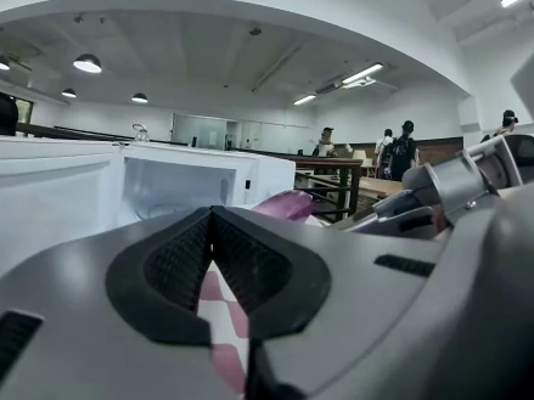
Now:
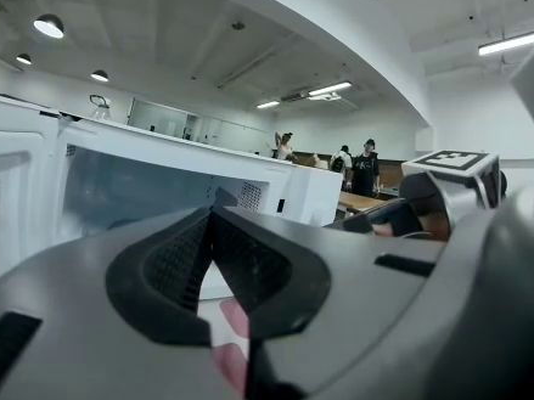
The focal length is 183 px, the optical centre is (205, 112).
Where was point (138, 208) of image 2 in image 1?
[172, 198]
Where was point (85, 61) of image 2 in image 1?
[124, 87]
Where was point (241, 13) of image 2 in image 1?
[253, 23]
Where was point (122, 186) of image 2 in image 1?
[160, 184]
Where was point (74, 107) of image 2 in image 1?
[122, 130]
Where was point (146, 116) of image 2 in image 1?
[187, 128]
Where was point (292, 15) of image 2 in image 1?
[296, 17]
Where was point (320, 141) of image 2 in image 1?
[363, 129]
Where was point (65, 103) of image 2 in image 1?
[112, 128]
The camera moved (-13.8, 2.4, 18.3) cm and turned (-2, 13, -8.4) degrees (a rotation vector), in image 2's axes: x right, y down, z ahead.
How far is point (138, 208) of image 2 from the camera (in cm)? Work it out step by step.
In image 1: (172, 198)
Lens distortion: too large to triangulate
Depth ≈ 41.7 cm
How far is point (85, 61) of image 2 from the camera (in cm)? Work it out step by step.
In image 1: (124, 87)
Lens distortion: too large to triangulate
Depth ≈ 430.7 cm
